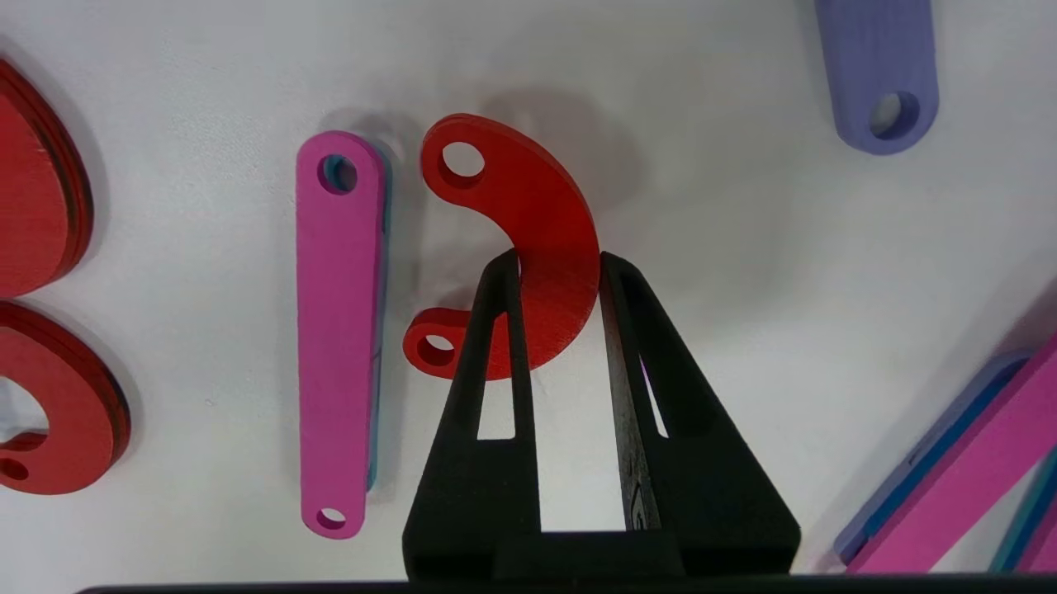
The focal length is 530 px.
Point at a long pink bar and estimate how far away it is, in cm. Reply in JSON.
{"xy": [339, 217], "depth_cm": 12.7}
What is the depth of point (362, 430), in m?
0.155
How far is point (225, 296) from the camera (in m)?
0.152
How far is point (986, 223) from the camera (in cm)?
12.8
